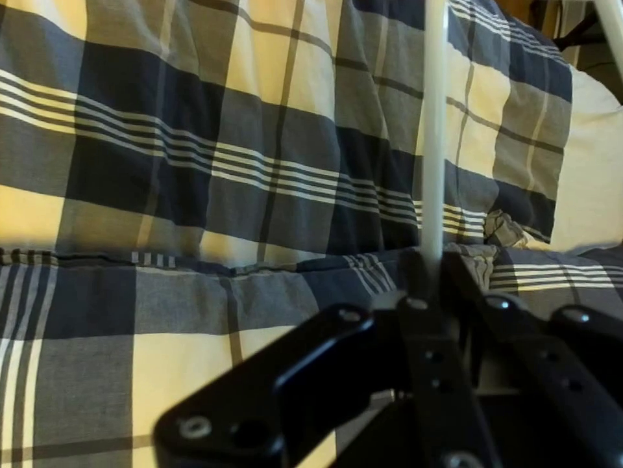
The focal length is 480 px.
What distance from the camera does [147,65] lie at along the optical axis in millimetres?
484

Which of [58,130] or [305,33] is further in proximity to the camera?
[305,33]

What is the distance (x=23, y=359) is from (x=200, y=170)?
9.63 inches

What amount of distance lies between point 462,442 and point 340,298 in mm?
381

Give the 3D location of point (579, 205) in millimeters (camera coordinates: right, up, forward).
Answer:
(455, 49, 781)

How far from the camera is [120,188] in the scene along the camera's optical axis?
471mm

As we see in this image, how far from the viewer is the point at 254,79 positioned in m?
0.530

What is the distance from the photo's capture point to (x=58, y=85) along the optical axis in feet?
1.485

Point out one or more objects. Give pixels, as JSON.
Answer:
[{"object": "hanger bar", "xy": [434, 130]}]

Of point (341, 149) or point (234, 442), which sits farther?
point (341, 149)

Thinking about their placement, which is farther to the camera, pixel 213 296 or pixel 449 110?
pixel 449 110

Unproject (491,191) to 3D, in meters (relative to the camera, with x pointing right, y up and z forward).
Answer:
(0.267, 0.063, 0.691)

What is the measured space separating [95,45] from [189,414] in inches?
18.49

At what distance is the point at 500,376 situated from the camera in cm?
10.6

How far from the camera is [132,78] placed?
478mm

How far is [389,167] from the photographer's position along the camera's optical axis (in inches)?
23.95

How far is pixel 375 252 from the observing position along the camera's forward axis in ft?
1.770

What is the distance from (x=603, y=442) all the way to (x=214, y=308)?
363 millimetres
